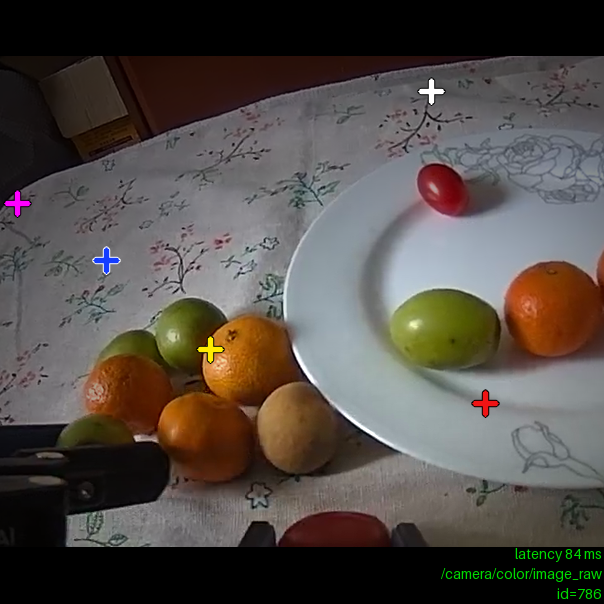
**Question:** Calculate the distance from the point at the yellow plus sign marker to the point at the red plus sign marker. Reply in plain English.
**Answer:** Between the point at the yellow plus sign marker and the point at the red plus sign marker, the distance is 9.8 cm.

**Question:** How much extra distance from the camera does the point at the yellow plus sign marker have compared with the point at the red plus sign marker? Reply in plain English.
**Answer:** The camera's distance to the point at the yellow plus sign marker is greater than its distance to the point at the red plus sign marker by 3.6 cm.

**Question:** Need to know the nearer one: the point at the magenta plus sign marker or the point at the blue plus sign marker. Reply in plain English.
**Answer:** Comparing the point at the magenta plus sign marker with the point at the blue plus sign marker, the nearer to the camera is the point at the blue plus sign marker.

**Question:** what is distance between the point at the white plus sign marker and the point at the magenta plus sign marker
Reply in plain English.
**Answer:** Straight-line distance, the point at the white plus sign marker to the point at the magenta plus sign marker: 31.6 cm.

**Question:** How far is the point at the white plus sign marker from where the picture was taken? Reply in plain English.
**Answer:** The range from the camera to the point at the white plus sign marker is 36.6 cm.

